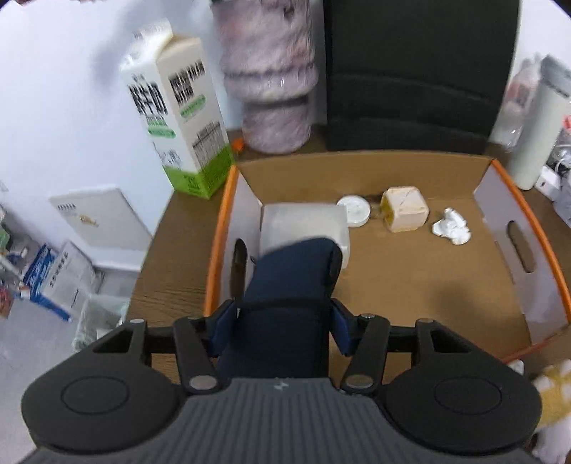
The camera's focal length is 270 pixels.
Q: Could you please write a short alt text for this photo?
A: A black gripper holds a dark object over an open box with a few small items inside.
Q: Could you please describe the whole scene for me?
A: A black gripper is seen from above, with a dark, shiny object between its fingers. Beyond it is an open box with orange edges and a brown bottom, holding a few pale items. A white and green carton stands on the brown surface to the left of the box, and more objects are around the edges of the view.
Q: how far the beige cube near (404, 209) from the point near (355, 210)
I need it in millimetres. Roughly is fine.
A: About 58 mm apart.
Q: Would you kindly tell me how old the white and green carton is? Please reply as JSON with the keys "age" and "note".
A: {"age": null, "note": "The carton's age can't be told from the photo."}
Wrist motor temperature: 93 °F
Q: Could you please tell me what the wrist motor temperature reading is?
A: The wrist motor temperature reading is 93 °F.
